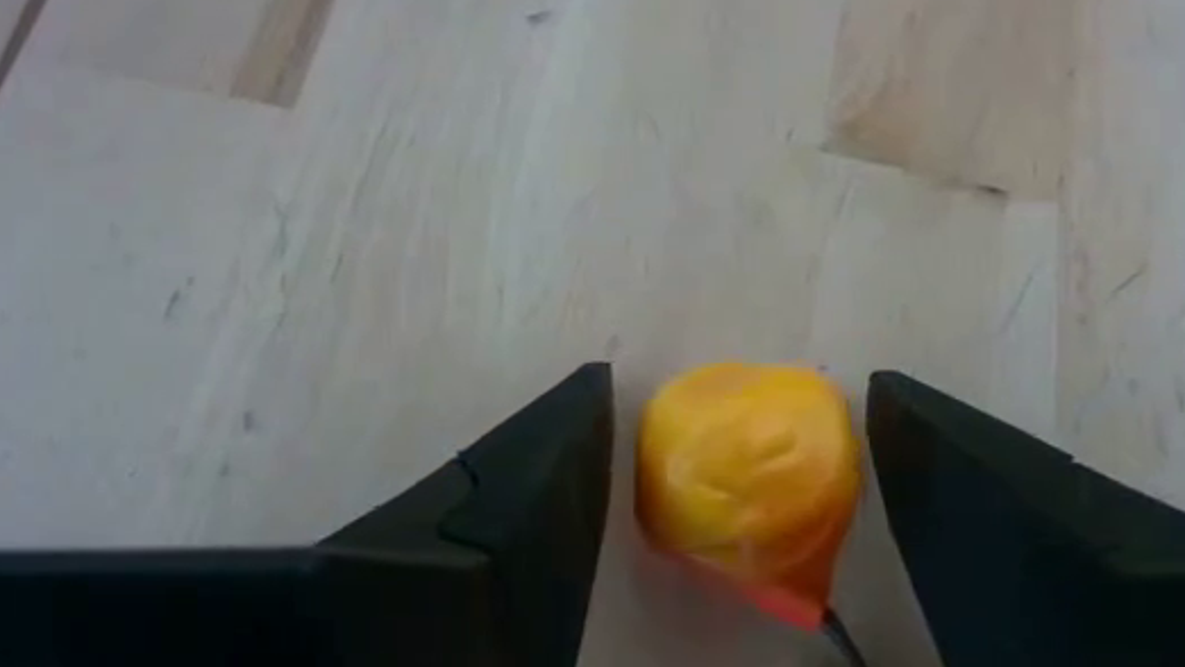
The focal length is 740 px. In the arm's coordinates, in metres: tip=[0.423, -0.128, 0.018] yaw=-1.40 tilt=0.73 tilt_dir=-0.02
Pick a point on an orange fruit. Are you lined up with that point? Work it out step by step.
Orange fruit: at (743, 473)
Spot straight below the gripper: (744, 398)
Gap right in the image ~ -0.005 m
Gap up in the image ~ -0.013 m
Image right, in the arm's axes = (cos(yaw), sin(yaw)) = (cos(-1.40), sin(-1.40)) = (0.170, -0.985)
Image up, in the arm's axes = (-sin(yaw), cos(yaw)) = (0.985, 0.170)
Move = gap right * image right + gap up * image up = -0.005 * (0.170, -0.985) + (-0.013) * (0.985, 0.170) = (-0.014, 0.003) m
New position = tip + move = (0.423, -0.128) + (-0.014, 0.003) = (0.409, -0.125) m
Distance to move = sqrt((-0.014)**2 + 0.003**2) = 0.014 m
Lined up (within 0.02 m)? 0.014 < 0.02, so yes
